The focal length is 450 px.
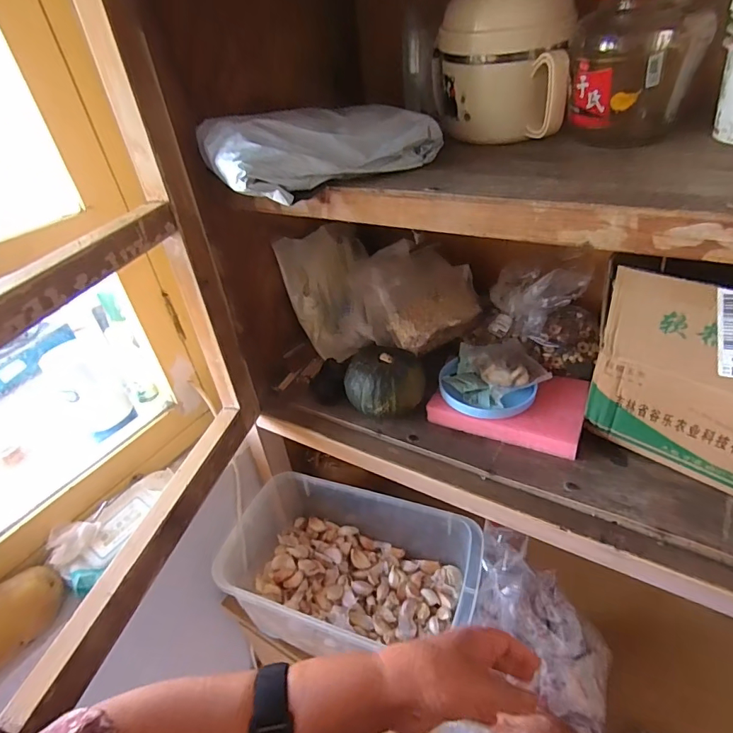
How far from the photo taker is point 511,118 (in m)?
0.482

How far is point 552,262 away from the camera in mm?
643

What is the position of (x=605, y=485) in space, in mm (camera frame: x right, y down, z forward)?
(255, 127, 476)

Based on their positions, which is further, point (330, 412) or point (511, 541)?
point (330, 412)

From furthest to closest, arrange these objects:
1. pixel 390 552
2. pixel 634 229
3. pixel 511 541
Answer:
pixel 390 552 → pixel 511 541 → pixel 634 229

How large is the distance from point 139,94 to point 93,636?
0.454 m

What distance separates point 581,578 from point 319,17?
2.864 ft

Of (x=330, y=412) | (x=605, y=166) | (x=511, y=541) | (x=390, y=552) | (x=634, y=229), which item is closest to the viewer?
(x=634, y=229)

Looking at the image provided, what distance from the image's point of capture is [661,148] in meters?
0.431

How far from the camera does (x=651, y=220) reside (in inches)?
11.36

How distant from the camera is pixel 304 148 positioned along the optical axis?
0.407 meters

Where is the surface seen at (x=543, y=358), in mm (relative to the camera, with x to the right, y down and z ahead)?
(237, -11, 596)

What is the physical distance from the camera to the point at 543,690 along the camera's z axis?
520mm

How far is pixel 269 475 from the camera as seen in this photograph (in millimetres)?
711

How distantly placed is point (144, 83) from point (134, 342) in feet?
1.539

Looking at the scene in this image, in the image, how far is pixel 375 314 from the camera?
63.5cm

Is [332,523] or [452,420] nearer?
[452,420]

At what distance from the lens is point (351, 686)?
317 mm

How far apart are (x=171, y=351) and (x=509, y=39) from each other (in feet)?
1.868

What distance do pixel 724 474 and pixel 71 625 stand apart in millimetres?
619

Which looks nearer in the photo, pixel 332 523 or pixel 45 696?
pixel 45 696

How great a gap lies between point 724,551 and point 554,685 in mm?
256

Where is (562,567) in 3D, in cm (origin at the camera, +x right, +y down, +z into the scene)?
(30.3, 31.2, 69.2)
